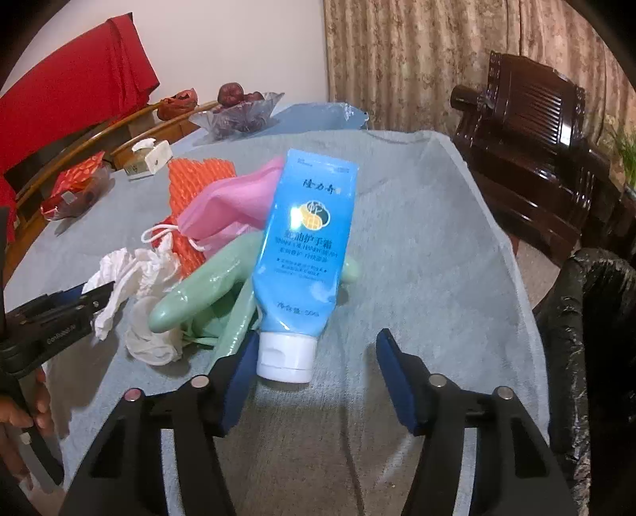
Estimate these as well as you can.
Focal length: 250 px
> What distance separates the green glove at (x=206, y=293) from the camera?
about 12.1 cm
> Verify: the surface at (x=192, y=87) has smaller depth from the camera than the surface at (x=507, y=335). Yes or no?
no
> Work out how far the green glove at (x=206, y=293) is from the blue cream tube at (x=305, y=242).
about 6.0 cm
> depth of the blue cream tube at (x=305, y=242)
about 12.8 cm
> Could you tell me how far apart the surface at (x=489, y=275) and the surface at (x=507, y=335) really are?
about 4.8 cm
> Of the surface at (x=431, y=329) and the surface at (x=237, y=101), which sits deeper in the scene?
the surface at (x=237, y=101)
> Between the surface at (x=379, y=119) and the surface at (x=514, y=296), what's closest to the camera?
the surface at (x=514, y=296)
